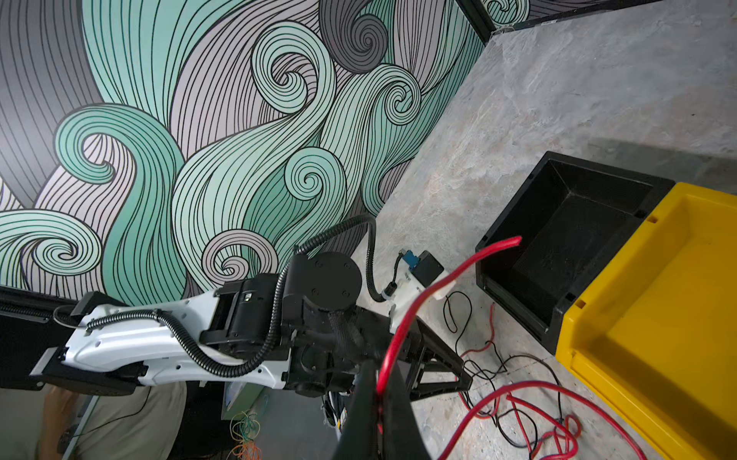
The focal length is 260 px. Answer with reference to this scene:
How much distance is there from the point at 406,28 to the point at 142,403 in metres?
1.396

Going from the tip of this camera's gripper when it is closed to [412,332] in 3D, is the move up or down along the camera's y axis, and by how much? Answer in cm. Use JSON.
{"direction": "down", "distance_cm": 5.6}

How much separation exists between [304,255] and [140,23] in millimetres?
522

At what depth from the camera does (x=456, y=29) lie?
64.8cm

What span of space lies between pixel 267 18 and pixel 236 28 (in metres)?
0.062

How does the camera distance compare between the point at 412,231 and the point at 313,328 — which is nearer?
the point at 313,328

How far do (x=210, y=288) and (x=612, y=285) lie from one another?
2.574 ft

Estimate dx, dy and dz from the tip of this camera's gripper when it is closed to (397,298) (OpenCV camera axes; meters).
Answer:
(0.023, 0.031, 0.217)

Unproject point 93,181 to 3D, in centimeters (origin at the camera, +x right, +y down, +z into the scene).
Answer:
(-54.9, -8.2, 49.6)

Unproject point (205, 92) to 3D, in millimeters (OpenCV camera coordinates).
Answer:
(-344, -249, 510)

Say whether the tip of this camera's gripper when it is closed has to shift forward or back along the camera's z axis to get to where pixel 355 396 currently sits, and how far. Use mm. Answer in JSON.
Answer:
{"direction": "back", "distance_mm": 20}

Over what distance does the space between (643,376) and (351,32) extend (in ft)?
2.274

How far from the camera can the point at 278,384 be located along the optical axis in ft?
1.359

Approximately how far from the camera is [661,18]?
1.158ft

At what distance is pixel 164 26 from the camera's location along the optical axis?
0.452 metres

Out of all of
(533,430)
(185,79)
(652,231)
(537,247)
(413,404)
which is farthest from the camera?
(185,79)

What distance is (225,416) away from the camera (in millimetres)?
761

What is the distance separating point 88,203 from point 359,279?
618mm

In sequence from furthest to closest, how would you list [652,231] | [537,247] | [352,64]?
1. [352,64]
2. [537,247]
3. [652,231]

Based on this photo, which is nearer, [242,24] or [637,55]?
[637,55]

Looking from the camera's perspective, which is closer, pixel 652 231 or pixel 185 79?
pixel 652 231

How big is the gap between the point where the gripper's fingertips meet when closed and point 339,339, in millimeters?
189

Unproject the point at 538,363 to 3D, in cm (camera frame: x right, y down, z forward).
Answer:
(18.7, 15.2, 30.6)

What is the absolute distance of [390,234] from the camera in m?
0.622

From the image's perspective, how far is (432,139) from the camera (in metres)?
0.645

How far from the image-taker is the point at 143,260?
58.5 cm

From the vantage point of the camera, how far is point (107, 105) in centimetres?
46.3
